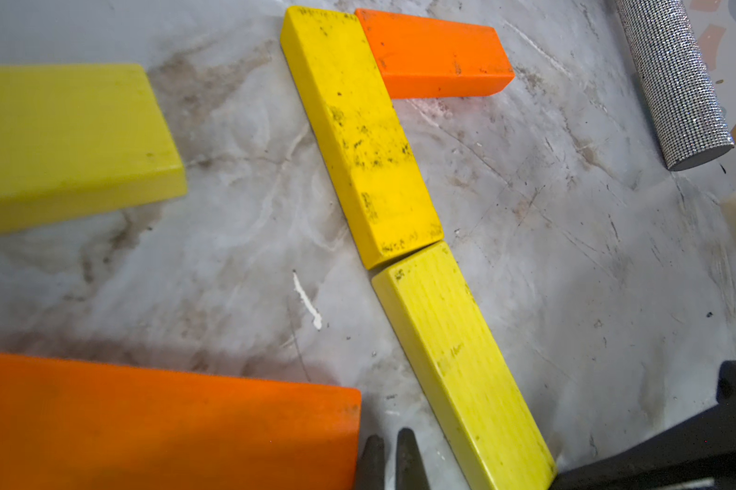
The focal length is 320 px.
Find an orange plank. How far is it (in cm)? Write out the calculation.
Position in the image: (435, 57)
Edge pixels: (427, 97), (438, 20)
Apparent size = sqrt((438 - 427)^2 + (97 - 20)^2) = 78 px
True size ≈ 3.4 cm
Distance = focal length * true size / apparent size = 320 * 3.4 / 78 = 13.9 cm
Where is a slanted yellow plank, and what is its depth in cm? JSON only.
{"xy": [54, 145], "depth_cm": 7.1}
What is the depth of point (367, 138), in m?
0.110
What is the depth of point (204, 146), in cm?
9.8
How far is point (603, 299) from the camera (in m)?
0.177
